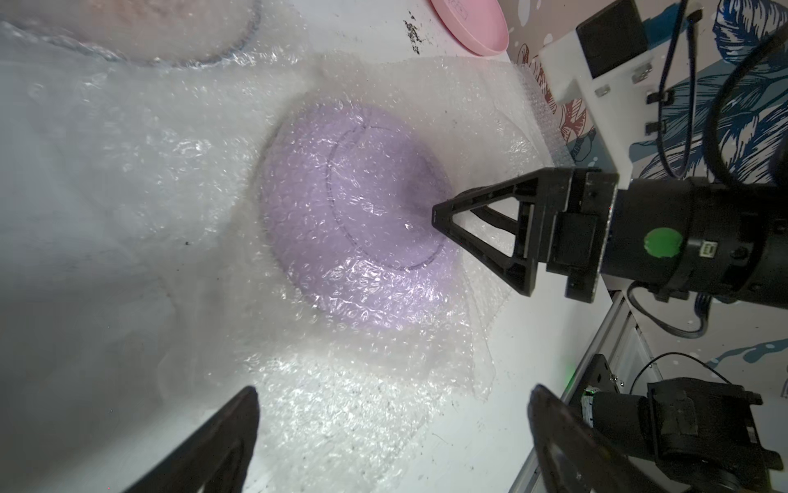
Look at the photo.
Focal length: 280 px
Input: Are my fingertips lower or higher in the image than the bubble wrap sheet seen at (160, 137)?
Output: lower
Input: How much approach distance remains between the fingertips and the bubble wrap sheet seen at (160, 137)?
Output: around 12.2 centimetres
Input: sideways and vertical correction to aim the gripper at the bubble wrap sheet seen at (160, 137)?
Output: left by 14.7 centimetres; up by 6.4 centimetres
